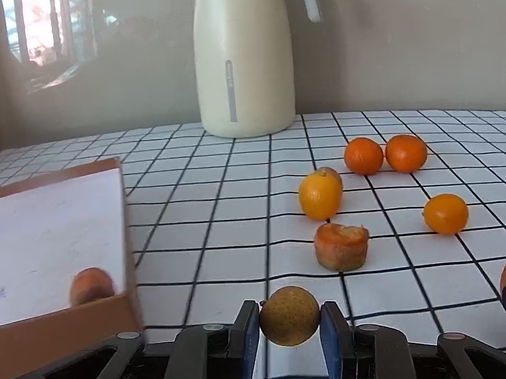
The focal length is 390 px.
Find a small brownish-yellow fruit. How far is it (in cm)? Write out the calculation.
Location: (289, 316)
Endpoints: (289, 286), (289, 346)
Span in the image = 346 - 286 = 60 px
Physical span ≈ 2.3 cm
Distance from the camera = focal length · physical span / span in the image = 390 · 2.3 / 60 = 14.9 cm
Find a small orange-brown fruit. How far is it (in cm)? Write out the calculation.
Location: (340, 247)
Endpoints: (314, 244), (367, 251)
Span in the image = √((367 - 314)² + (251 - 244)²) = 53 px
Physical span ≈ 3.4 cm
Distance from the camera = focal length · physical span / span in the image = 390 · 3.4 / 53 = 25.0 cm
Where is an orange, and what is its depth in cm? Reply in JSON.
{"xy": [407, 153], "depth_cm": 36.3}
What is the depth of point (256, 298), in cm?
23.1
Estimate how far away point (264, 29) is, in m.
0.446
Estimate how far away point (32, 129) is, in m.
0.616
